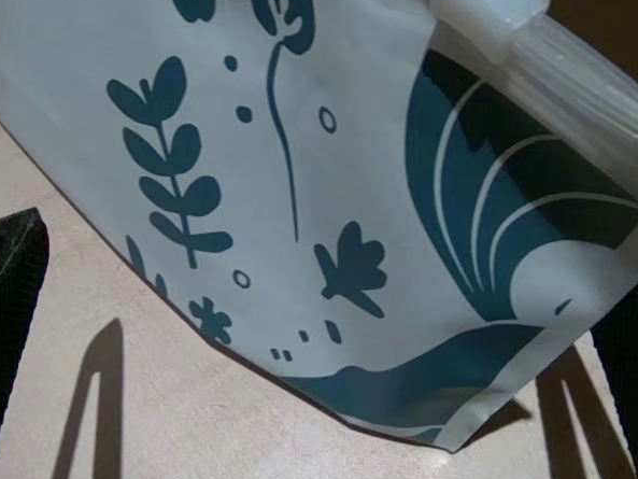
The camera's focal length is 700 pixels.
(1) How much distance separates the camera from the surface at (75, 235)? I need it in centimeters. Leave out the unit.
Solution: 17.8
(2) How far is the surface at (78, 417) from the surface at (462, 450)? I need it in centimeters. Leave out the unit.
Solution: 8.7
(3) I'd like the distance from the camera to the surface at (575, 432). I need it in centimeters. Leave out the unit.
Solution: 15.4
(4) In this photo, does the surface at (462, 450) lie less than 6.7 centimeters from the point the shot was taken from? (yes/no)
Solution: no
(5) How far is the surface at (75, 235) located from the surface at (548, 388)? I need it in centimeters. Leave out the unit.
Solution: 12.1
(6) Where along the depth axis is the surface at (524, 409), counting from the camera? I need it in centimeters. Leave out the unit.
Solution: 15.6
(7) How far do you reckon the surface at (575, 432) is from the surface at (223, 402)? I need it in centimeters. Leave out the unit.
Solution: 7.7
(8) what is distance of the surface at (78, 417) to the camera
I need it in centimeters. Leave out the unit.
Solution: 15.7
